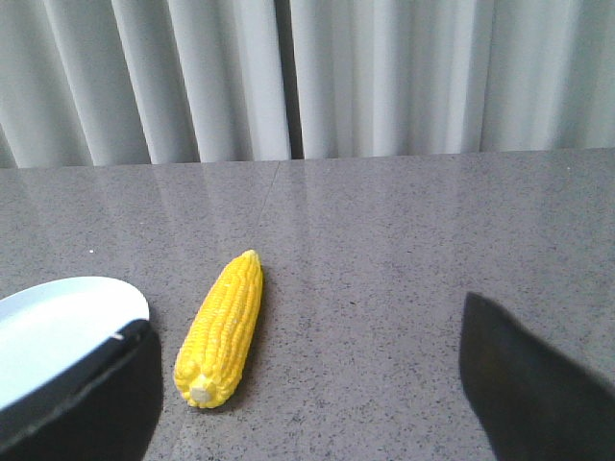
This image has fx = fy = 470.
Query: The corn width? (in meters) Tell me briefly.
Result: The physical width of the corn comes out to 0.049 m.
